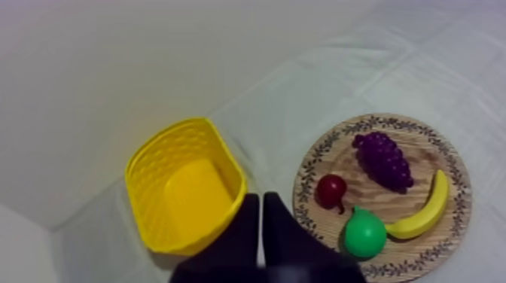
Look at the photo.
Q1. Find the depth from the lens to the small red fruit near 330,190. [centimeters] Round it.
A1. 46 cm

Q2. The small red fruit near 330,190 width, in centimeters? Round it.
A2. 5 cm

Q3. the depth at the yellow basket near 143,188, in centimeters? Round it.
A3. 53 cm

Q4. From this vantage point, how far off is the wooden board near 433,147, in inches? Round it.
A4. 19 in

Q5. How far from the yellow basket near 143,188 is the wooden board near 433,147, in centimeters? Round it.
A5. 56 cm

